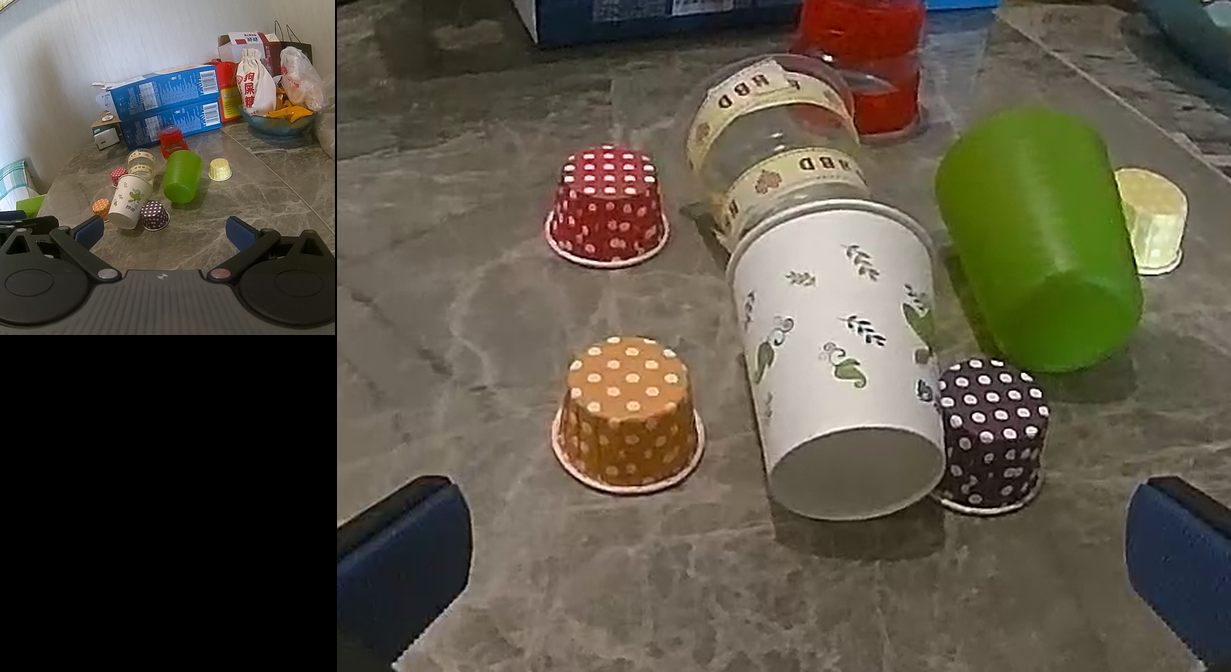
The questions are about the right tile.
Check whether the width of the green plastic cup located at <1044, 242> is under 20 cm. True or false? true
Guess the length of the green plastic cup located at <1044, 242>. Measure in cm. around 10.3 cm
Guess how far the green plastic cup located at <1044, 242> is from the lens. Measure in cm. around 35.1 cm
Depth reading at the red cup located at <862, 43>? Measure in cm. around 46.7 cm
